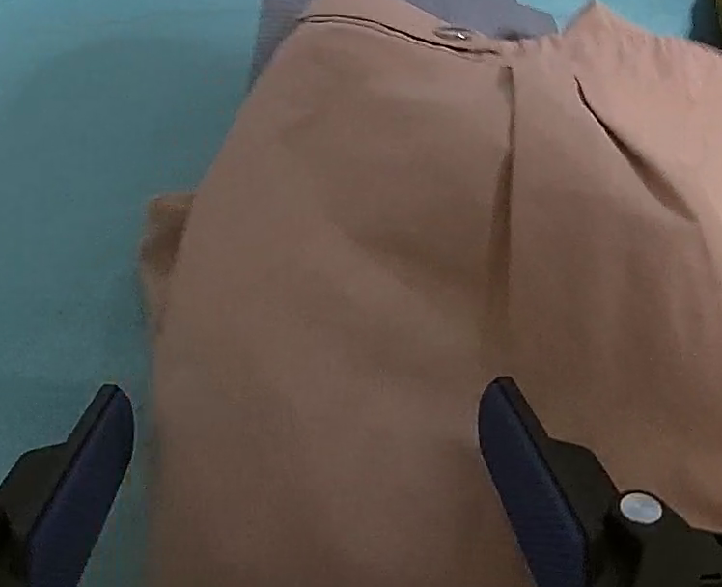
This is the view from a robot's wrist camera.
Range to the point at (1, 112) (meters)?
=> 0.228 m.
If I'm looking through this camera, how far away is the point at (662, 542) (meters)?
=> 0.069 m.
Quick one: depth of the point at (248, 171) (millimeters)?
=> 167 mm.
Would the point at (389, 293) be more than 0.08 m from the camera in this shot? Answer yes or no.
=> Yes.
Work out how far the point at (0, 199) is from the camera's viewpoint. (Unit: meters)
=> 0.197 m.
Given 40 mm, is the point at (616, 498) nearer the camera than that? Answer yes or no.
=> No.
